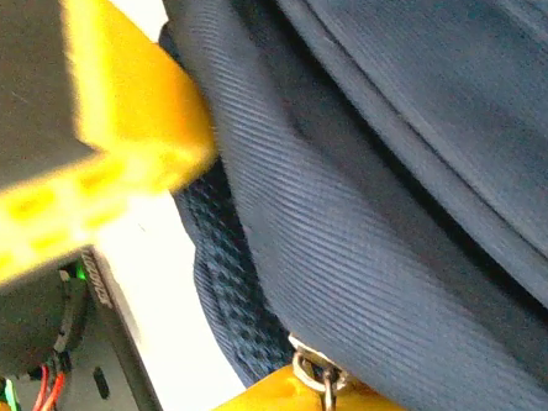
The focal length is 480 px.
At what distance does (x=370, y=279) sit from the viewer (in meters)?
0.066

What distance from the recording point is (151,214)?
243 mm

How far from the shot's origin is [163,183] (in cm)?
10.1

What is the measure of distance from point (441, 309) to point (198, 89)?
7.0 centimetres

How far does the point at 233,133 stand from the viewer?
8.5cm

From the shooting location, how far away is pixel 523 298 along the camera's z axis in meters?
0.070

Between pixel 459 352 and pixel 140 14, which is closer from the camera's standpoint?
pixel 459 352

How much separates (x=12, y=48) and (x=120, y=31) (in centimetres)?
1.8

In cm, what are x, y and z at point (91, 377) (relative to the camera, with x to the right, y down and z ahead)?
(-8.5, 8.1, 23.4)

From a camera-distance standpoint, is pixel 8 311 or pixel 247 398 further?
pixel 8 311

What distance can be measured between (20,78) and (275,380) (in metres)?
0.062

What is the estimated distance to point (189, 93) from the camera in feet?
0.337

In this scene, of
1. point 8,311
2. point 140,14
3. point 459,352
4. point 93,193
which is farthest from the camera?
point 140,14

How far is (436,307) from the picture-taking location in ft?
0.202

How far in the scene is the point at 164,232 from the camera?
0.237 meters

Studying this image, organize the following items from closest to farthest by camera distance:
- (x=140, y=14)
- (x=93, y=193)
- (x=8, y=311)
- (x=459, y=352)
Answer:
(x=459, y=352) → (x=93, y=193) → (x=8, y=311) → (x=140, y=14)

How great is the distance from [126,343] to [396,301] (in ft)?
0.644

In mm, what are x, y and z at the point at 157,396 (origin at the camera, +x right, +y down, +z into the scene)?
(-52, 86, 221)

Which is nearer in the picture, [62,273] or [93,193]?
[93,193]

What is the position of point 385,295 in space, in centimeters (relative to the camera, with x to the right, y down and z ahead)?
(1.5, 1.2, 6.4)

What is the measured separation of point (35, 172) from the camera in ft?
0.225

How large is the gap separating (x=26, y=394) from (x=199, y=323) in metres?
0.107
